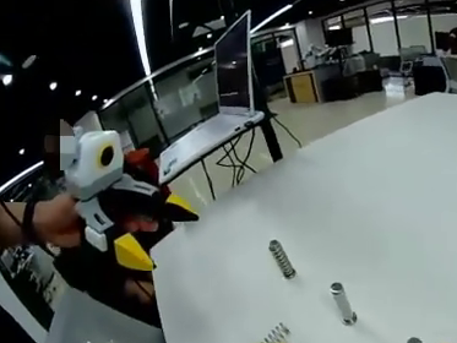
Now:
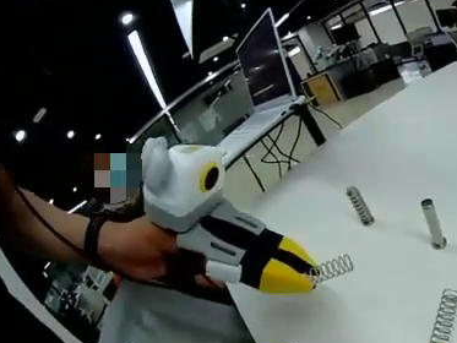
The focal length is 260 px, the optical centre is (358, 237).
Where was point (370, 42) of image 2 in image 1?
[362, 49]
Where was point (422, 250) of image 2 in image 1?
[331, 323]
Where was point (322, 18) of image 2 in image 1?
[323, 16]
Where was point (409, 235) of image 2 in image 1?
[324, 302]
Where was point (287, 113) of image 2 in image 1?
[241, 129]
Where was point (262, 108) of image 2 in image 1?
[226, 112]
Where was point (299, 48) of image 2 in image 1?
[292, 41]
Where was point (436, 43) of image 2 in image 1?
[426, 63]
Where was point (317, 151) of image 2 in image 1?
[270, 168]
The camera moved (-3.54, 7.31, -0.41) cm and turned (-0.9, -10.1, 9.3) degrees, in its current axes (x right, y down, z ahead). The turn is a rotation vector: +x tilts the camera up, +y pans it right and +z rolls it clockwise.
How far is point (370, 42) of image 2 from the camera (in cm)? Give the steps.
In image 1: (362, 49)
Lens distortion: too large to triangulate
Estimated depth ~ 428.3 cm
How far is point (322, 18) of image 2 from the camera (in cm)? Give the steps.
In image 1: (323, 16)
Lens distortion: too large to triangulate
Estimated depth ~ 413.0 cm
